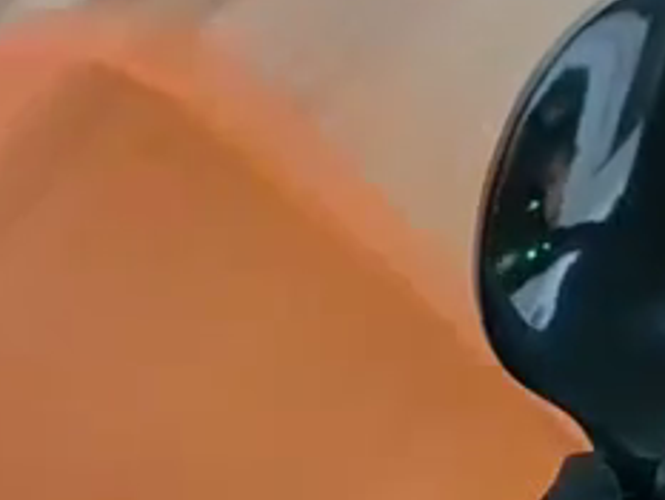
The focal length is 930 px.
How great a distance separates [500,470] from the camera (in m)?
0.18

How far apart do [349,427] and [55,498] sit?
5.2 centimetres

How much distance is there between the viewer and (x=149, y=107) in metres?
0.15

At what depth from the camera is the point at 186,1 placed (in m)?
0.14

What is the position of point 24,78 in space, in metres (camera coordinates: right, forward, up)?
(-0.042, 0.146, 0.023)

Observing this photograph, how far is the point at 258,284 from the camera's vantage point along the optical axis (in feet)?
0.52

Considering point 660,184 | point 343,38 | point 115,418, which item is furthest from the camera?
point 115,418

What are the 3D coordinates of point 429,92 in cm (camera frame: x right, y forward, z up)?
(1.6, 14.8, 2.4)

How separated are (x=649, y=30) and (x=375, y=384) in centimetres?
9.1

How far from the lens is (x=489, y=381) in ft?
0.55

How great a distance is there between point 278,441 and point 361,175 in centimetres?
5.2

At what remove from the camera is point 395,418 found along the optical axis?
6.69 inches

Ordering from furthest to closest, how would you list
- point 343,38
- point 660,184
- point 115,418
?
point 115,418 → point 343,38 → point 660,184

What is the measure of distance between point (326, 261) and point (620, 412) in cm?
7.0

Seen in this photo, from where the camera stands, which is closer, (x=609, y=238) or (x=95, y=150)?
(x=609, y=238)

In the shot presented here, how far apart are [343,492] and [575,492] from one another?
0.307ft

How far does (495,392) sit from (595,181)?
82 mm

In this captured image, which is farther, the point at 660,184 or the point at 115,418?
the point at 115,418

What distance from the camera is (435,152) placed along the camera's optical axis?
15.2 cm

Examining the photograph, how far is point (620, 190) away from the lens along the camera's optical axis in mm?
95

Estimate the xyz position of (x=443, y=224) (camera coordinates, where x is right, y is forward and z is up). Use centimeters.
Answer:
(1.9, 15.6, 0.4)

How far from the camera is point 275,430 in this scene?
170 millimetres
